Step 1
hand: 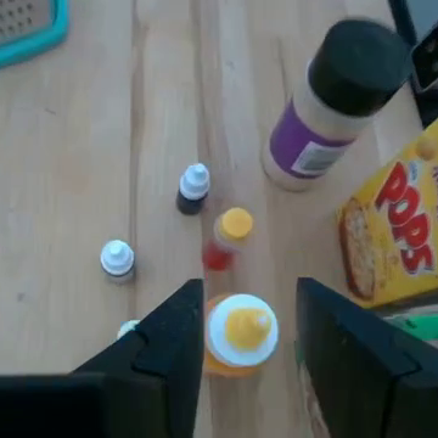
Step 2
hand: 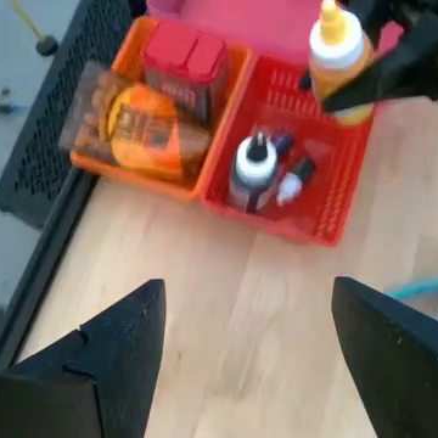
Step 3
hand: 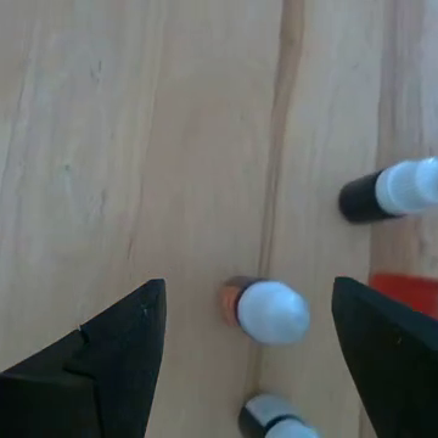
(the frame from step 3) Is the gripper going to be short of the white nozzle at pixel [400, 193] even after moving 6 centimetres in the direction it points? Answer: nope
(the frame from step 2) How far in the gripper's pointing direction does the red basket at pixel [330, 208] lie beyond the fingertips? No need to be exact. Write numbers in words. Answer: twenty-two centimetres
